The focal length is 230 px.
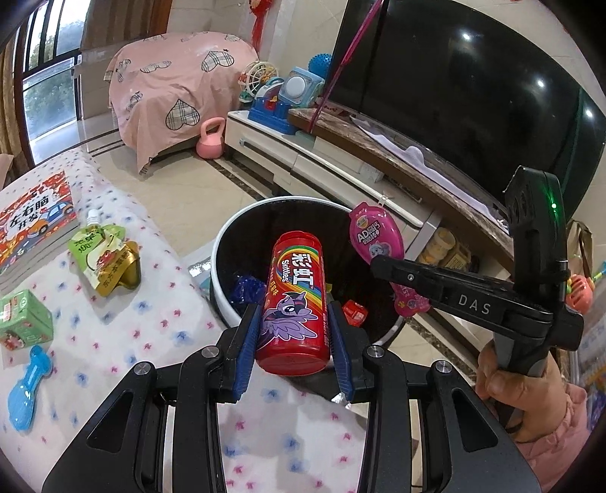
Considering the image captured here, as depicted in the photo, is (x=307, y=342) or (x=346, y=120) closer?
(x=307, y=342)

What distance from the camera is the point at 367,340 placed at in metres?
0.083

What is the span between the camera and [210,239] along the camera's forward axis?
898 millimetres

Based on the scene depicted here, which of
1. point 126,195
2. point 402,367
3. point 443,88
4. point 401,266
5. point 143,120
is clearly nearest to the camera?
point 402,367

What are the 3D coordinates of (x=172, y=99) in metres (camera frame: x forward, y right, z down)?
(0.950, -0.637, -0.800)

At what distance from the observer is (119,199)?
0.263m

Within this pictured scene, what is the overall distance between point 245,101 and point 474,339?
1.669m

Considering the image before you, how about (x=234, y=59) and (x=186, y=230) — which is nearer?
(x=186, y=230)

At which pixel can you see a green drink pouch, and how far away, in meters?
(100, 258), 0.165 meters

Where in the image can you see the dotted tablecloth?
[114,334]

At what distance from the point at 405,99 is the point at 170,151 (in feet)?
4.220

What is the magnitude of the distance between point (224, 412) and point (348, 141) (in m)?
0.863

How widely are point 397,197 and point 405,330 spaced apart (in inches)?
19.80

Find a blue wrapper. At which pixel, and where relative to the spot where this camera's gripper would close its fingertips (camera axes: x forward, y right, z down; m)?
(246, 290), offset (0.140, -0.052, 0.014)

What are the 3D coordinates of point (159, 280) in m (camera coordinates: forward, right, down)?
(0.198, -0.126, 0.030)

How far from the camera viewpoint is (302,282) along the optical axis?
117 millimetres

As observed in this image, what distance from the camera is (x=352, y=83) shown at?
837mm

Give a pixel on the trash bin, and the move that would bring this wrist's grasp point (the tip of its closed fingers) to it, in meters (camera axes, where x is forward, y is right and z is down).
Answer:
[224,247], offset (0.095, -0.066, -0.037)

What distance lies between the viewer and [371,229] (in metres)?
0.152

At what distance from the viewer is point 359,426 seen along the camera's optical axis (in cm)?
14.8

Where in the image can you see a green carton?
[23, 322]

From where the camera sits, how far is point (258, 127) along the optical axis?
40.78 inches
